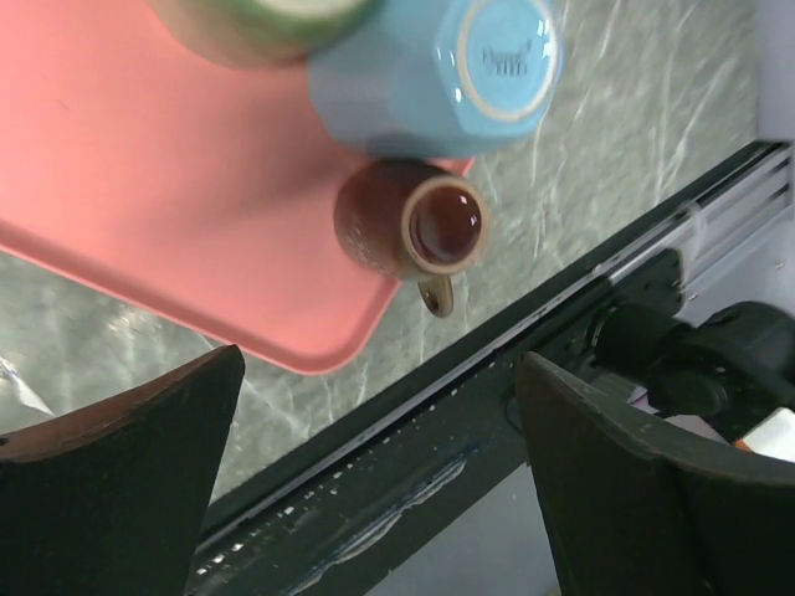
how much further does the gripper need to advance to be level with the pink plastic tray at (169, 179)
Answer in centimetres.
Ignoring sideways offset, the pink plastic tray at (169, 179) is ahead of the fingertips along the tool axis by 11.2 cm.

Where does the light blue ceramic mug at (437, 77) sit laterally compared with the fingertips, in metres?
The TCP must translate sideways to align with the light blue ceramic mug at (437, 77), by 0.020 m right.

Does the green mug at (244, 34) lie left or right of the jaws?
In the photo, the green mug at (244, 34) is found to the left of the gripper.

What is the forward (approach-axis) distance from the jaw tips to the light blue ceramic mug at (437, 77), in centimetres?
Along the tool axis, the light blue ceramic mug at (437, 77) sits beyond the tool tip by 8.9 cm.

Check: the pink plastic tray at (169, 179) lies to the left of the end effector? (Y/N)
Y

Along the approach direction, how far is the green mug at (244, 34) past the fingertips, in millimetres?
In the pointing direction, the distance still to close between the jaws and the green mug at (244, 34) is 106 mm.

